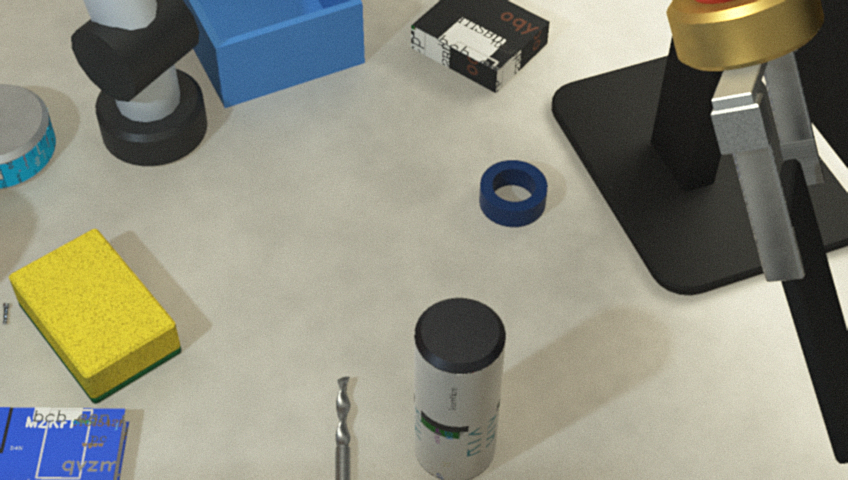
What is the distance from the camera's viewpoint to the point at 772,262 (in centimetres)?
64.9

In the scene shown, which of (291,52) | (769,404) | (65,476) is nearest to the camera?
(65,476)

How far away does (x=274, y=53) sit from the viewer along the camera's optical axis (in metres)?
1.054

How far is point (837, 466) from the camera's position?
34.53 inches

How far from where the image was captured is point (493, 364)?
77.2cm

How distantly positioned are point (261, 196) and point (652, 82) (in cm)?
32.4

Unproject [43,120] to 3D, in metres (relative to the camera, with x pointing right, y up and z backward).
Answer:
(-0.285, 0.090, -1.018)

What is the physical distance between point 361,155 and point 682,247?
25.4cm

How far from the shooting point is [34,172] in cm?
102.0

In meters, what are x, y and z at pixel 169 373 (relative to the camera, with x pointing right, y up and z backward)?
(-0.172, -0.090, -0.918)

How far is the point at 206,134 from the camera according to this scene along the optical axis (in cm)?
105.6

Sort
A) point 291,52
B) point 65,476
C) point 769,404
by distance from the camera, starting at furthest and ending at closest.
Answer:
point 291,52 → point 769,404 → point 65,476

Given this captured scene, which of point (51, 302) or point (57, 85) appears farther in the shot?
point (57, 85)

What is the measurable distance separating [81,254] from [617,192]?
1.279ft

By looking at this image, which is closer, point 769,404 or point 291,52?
point 769,404

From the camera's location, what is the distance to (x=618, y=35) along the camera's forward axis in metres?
1.129

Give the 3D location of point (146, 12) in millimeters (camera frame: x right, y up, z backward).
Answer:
(-195, 160, -952)

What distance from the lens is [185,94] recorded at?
103.4 cm

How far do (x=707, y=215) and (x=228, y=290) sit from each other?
35.2 cm

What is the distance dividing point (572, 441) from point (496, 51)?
34.3 cm

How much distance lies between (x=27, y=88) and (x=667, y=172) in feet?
1.673

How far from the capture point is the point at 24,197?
1015mm

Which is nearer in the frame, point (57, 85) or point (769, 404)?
point (769, 404)
